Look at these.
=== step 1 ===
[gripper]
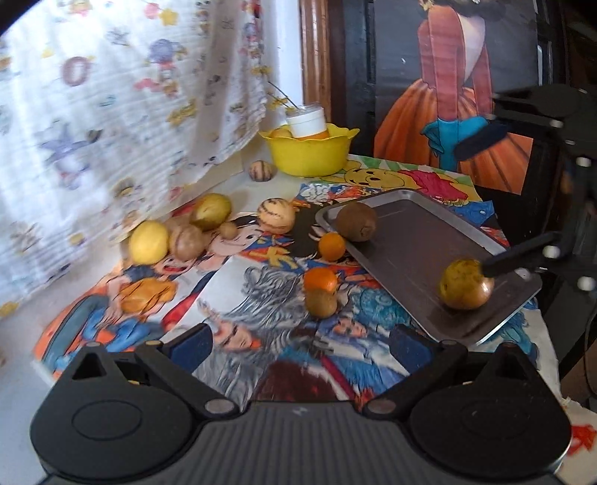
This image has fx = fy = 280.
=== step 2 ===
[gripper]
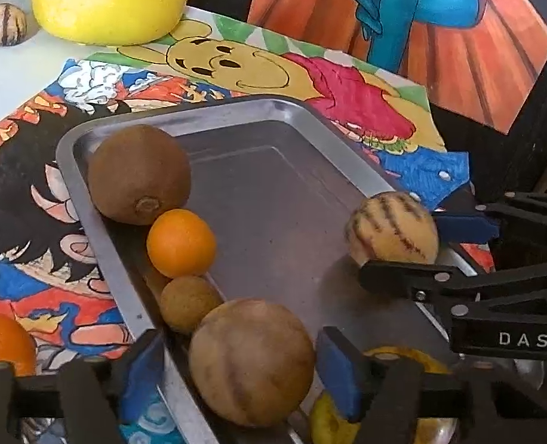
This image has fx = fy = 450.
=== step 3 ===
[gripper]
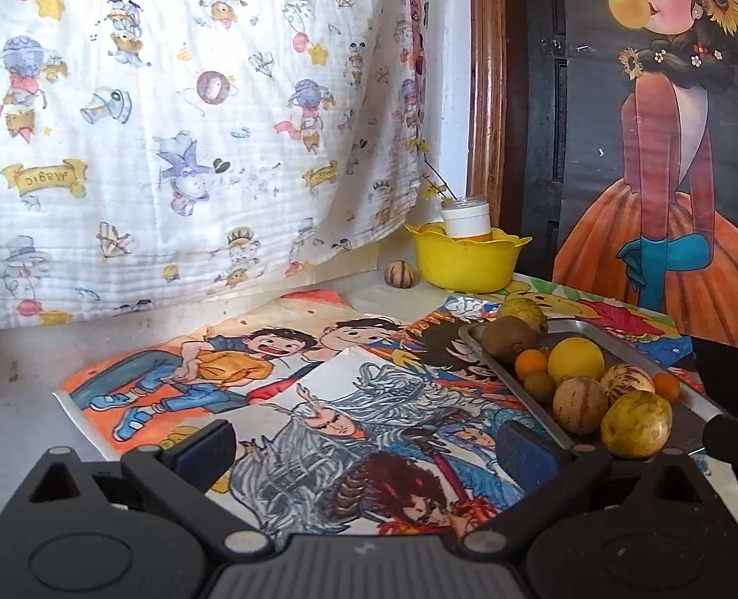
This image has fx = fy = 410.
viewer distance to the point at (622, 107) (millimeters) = 763
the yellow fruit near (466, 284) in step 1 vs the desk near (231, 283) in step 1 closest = yellow fruit
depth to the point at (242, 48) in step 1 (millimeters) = 420
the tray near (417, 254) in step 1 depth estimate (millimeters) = 335
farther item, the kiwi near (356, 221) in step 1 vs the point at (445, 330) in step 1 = kiwi near (356, 221) in step 1
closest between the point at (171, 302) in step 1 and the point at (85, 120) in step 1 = point at (85, 120) in step 1
